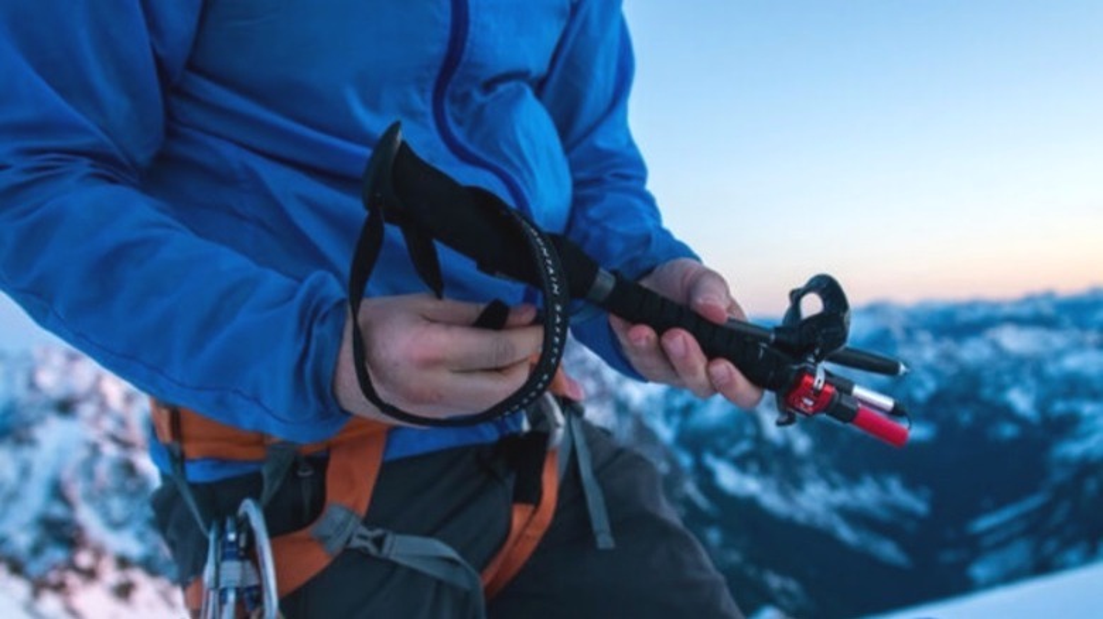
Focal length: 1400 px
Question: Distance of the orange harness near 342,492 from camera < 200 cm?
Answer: yes

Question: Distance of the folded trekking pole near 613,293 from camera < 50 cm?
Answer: no

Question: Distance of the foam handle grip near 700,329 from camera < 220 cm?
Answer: yes

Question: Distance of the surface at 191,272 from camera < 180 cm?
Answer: yes

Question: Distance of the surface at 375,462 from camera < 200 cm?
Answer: yes

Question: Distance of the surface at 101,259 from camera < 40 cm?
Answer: no

